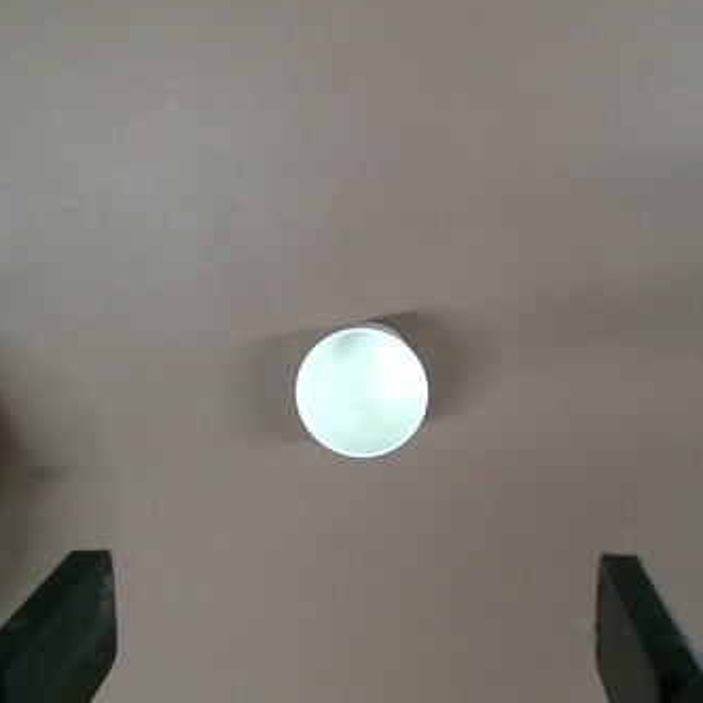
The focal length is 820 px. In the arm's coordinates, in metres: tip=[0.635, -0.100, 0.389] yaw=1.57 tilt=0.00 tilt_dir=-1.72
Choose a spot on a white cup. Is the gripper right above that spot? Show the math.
White cup: pixel (361, 380)
Where the gripper would land: (392, 349)
Gap right in the picture: about -0.018 m
Gap up in the picture: about -0.018 m
Picture right, in the arm's axes = (cos(yaw), sin(yaw)) = (cos(1.57), sin(1.57)) = (0.001, 1.000)
Picture up, in the arm's axes = (-sin(yaw), cos(yaw)) = (-1.000, 0.001)
Move = gap right * picture right + gap up * picture up = -0.018 * (0.001, 1.000) + (-0.018) * (-1.000, 0.001) = (0.018, -0.018) m
Goal = tip + move = (0.635, -0.100) + (0.018, -0.018) = (0.653, -0.118) m
Distance to move = sqrt(0.018^2 + (-0.018)^2) = 0.025 m
Lined up (within 0.02 m)? 0.025 >= 0.02, so no
